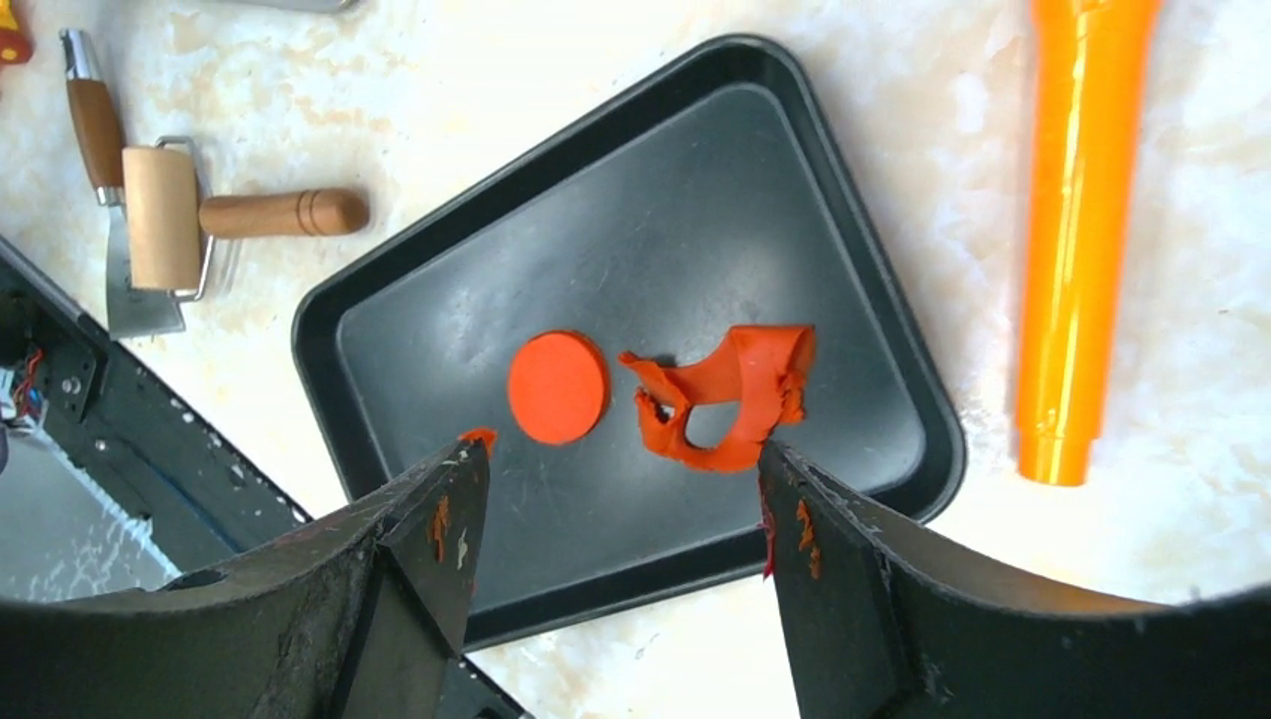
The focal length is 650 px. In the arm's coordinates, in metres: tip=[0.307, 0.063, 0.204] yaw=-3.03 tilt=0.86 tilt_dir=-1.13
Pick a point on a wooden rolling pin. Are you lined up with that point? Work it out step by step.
Wooden rolling pin: at (319, 213)
Going straight down, the gripper lands at: (755, 383)
Error right in the picture: about -0.259 m
Error up in the picture: about 0.093 m
Picture right, in the arm's axes = (cos(yaw), sin(yaw)) = (cos(-3.03), sin(-3.03)) = (-0.994, -0.111)
Picture up, in the arm's axes = (-sin(yaw), cos(yaw)) = (0.111, -0.994)
Move = error right * picture right + error up * picture up = -0.259 * (-0.994, -0.111) + 0.093 * (0.111, -0.994) = (0.268, -0.064) m
Goal = tip + move = (0.307, 0.063) + (0.268, -0.064) = (0.575, -0.001) m
Distance to move = sqrt(0.268^2 + (-0.064)^2) = 0.276 m
Lined up (within 0.02 m)? 0.276 >= 0.02, so no
